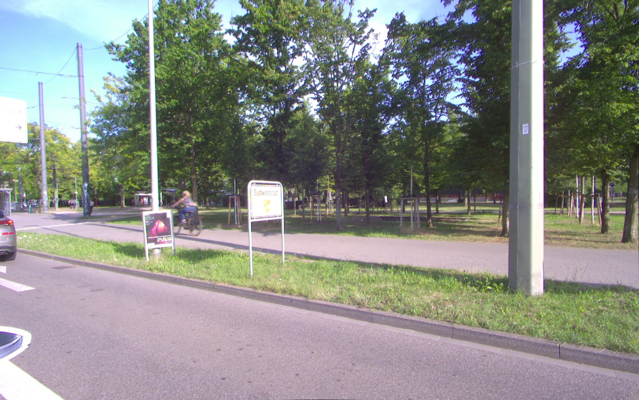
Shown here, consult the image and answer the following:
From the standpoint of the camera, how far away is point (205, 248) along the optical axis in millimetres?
9283

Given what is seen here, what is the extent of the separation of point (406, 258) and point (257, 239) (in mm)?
5389

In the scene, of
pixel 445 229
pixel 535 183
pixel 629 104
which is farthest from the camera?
pixel 445 229

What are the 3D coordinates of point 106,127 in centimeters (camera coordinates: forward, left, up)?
(2445, 1595, 564)

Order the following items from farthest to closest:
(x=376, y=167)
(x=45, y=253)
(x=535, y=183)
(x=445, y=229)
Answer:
(x=376, y=167) > (x=445, y=229) > (x=45, y=253) > (x=535, y=183)

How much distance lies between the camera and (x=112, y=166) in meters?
24.1

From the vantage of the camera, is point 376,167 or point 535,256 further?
point 376,167

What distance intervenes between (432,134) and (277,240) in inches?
261

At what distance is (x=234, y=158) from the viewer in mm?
16147

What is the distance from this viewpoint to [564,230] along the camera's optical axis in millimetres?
12781

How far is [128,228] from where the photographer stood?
15836 mm

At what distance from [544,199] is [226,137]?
657 inches

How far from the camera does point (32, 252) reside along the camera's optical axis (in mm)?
10354

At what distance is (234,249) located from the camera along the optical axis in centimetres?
909

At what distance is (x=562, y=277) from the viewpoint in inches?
216

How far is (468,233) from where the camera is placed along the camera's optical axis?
1146 centimetres

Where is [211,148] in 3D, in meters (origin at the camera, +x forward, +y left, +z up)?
(17.94, 5.98, 3.06)

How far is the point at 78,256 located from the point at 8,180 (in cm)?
6555

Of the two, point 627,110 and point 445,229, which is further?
point 445,229

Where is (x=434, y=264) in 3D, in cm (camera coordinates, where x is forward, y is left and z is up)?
(664, -233, -115)

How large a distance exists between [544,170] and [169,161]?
16.9 metres

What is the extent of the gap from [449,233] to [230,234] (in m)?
8.10

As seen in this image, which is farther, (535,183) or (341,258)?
(341,258)
